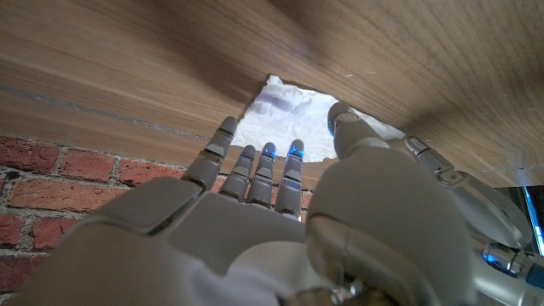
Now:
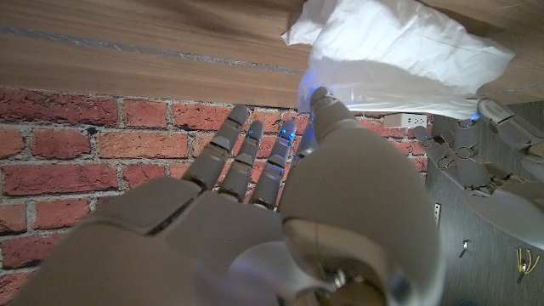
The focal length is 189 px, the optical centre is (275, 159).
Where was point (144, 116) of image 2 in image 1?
[85, 167]
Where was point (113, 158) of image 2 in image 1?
[26, 208]
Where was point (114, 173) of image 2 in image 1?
[18, 227]
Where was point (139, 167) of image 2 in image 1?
[57, 222]
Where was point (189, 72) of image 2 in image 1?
[141, 134]
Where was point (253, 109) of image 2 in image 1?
hidden
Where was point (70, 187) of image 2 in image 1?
out of view
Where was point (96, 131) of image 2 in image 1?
[18, 176]
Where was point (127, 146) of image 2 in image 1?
[51, 196]
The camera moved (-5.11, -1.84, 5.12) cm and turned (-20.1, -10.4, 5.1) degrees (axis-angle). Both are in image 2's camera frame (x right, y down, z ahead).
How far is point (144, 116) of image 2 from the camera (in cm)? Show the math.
Same point in image 1: (85, 167)
Lens distortion: small
Corrected for the turn = (85, 167) rotated by (20.1, 10.4, -5.1) degrees = (138, 116)
Parallax in x = 138 − 144 = -6 px, too small to triangulate
Depth by eye ≈ 43.9 cm
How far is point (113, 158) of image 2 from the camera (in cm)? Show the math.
Same point in image 1: (26, 208)
Lens distortion: small
Corrected for the turn = (26, 208) rotated by (20.1, 10.4, -5.1) degrees = (110, 154)
Parallax in y = 154 − 158 = -4 px, too small to triangulate
Depth by eye ≈ 42.3 cm
